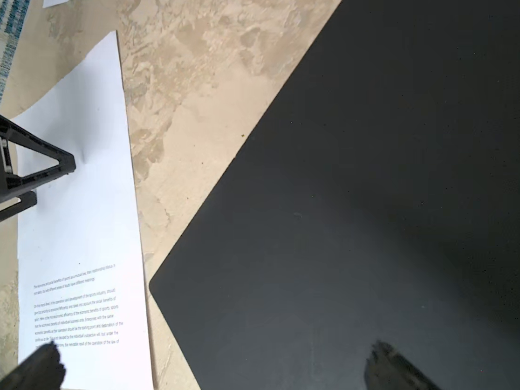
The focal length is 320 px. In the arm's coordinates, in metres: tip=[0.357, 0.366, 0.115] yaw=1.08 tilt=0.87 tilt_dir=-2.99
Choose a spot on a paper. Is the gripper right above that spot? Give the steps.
Paper: at (81, 272)
Spot straight below the gripper: (311, 314)
Gap right in the image ≈ -0.220 m
Gap up in the image ≈ 0.014 m
Image right, in the arm's axes = (cos(yaw), sin(yaw)) = (cos(1.08), sin(1.08)) = (0.471, 0.882)
Image up, in the arm's axes = (-sin(yaw), cos(yaw)) = (-0.882, 0.471)
Move = gap right * image right + gap up * image up = -0.220 * (0.471, 0.882) + 0.014 * (-0.882, 0.471) = (-0.116, -0.187) m
New position = tip + move = (0.357, 0.366) + (-0.116, -0.187) = (0.241, 0.179) m
Distance to move = sqrt((-0.116)^2 + (-0.187)^2) = 0.220 m
Lined up (within 0.02 m)? 0.220 >= 0.02, so no
